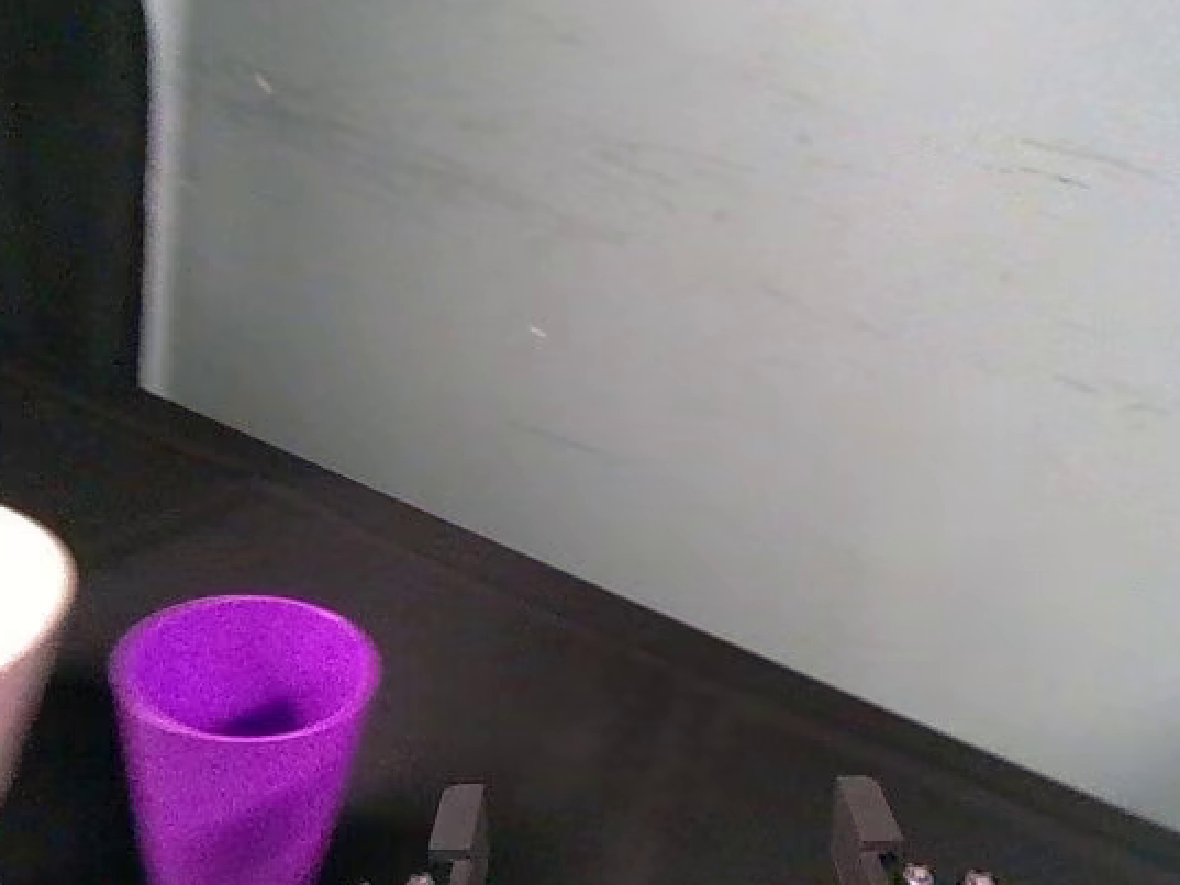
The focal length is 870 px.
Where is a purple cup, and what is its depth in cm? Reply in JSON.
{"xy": [242, 692], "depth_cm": 26.0}
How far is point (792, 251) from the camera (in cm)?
66.3
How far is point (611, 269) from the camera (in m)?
0.721
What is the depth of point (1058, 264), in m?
0.600
